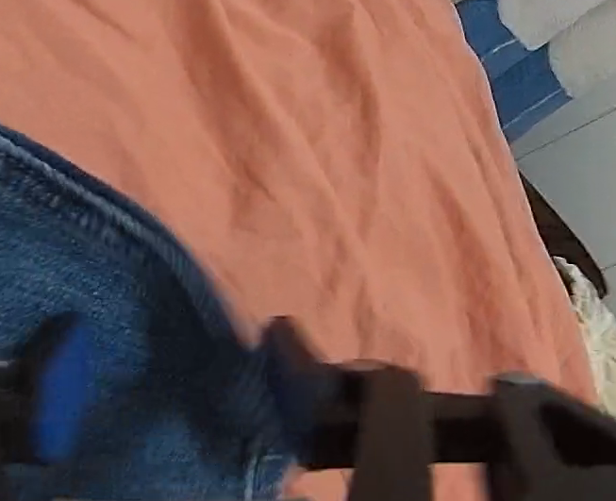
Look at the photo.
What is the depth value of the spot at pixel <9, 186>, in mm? 126 mm
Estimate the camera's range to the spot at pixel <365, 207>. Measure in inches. 11.5 in
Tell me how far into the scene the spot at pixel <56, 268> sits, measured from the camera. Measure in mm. 132 mm
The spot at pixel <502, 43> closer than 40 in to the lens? nope
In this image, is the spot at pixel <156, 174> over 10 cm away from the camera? yep
